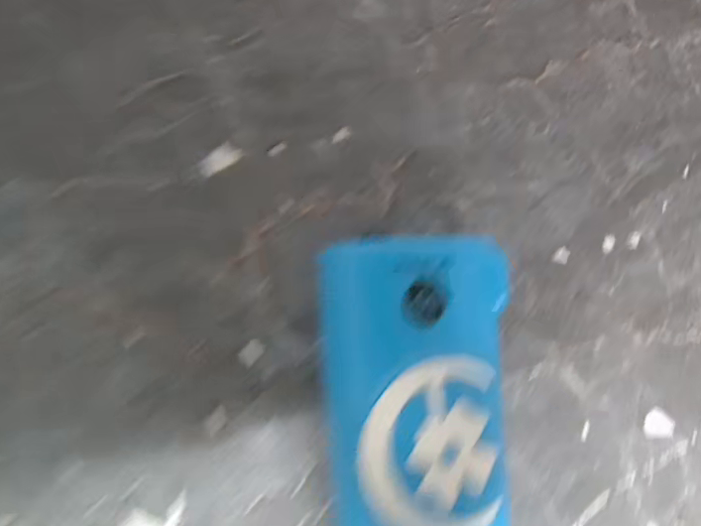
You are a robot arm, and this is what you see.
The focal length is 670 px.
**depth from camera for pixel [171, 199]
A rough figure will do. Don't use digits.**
six inches

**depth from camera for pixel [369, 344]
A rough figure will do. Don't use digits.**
five inches

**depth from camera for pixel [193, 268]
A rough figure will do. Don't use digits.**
six inches

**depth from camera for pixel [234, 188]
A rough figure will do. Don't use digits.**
six inches

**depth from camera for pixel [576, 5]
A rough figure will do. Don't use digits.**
six inches

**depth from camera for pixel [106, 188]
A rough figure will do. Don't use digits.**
six inches

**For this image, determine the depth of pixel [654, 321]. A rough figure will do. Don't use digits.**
six inches

